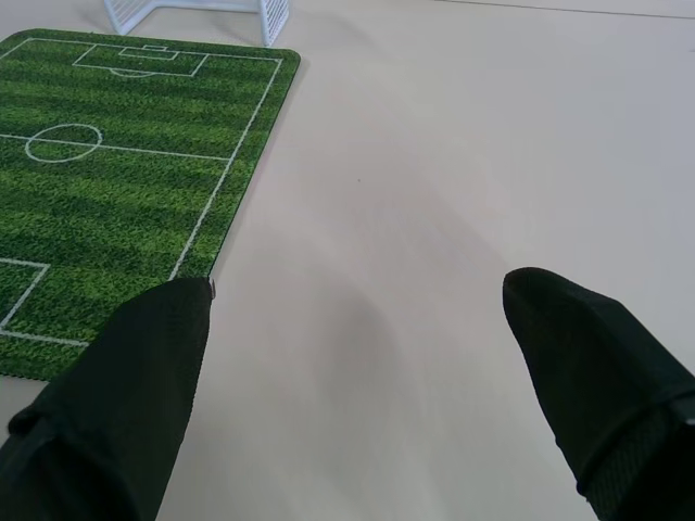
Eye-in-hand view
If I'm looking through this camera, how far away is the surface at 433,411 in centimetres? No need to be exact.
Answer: ~13 cm.
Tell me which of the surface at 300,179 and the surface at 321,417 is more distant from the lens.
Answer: The surface at 300,179.
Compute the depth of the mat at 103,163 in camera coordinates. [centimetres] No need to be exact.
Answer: ~21 cm.
